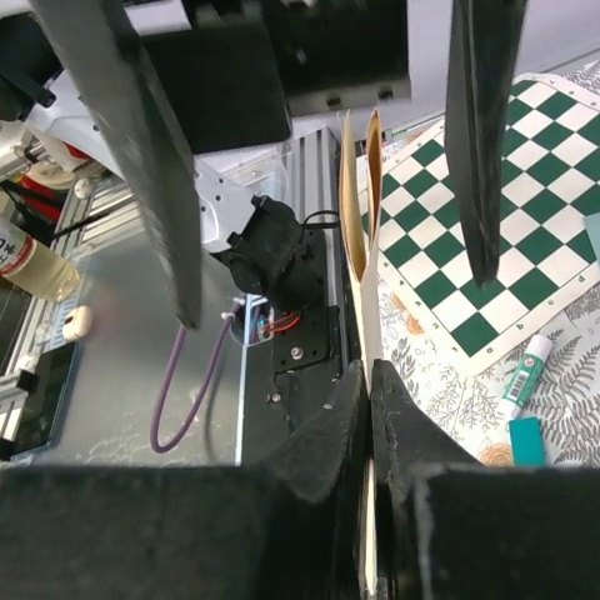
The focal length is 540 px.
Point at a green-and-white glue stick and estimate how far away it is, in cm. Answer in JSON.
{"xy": [534, 359], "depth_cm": 48.2}
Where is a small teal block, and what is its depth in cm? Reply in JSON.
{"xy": [526, 436], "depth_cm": 45.5}
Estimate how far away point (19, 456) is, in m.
0.73
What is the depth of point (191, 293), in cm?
16.4
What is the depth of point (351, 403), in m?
0.11
